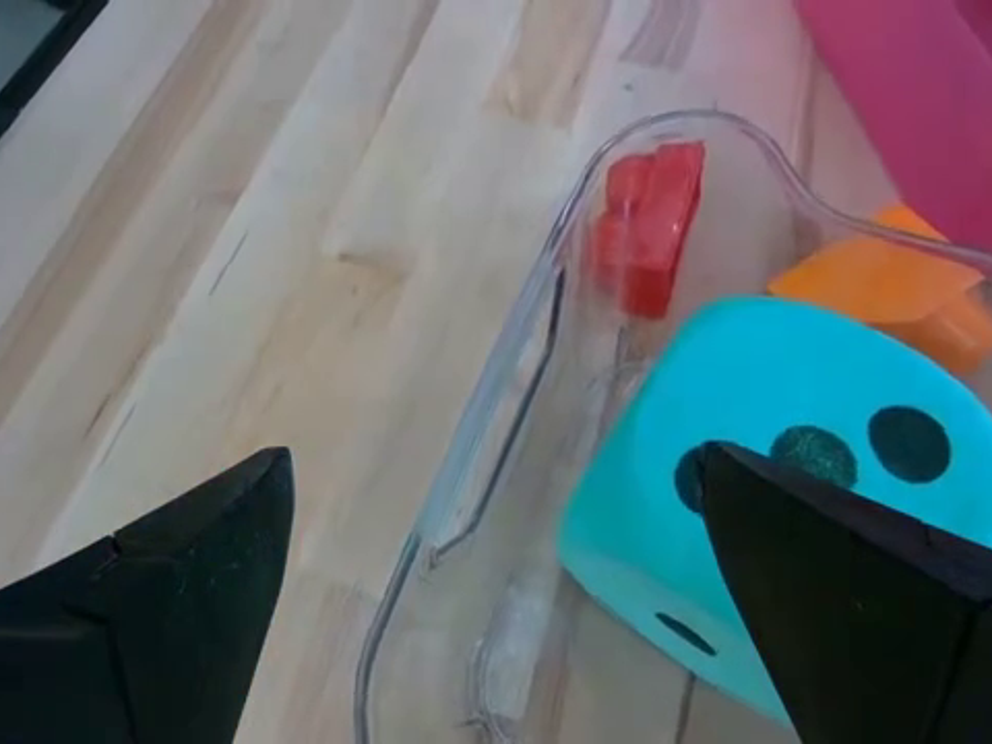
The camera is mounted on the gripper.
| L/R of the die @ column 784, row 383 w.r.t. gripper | right |
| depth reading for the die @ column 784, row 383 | 0.153 m |
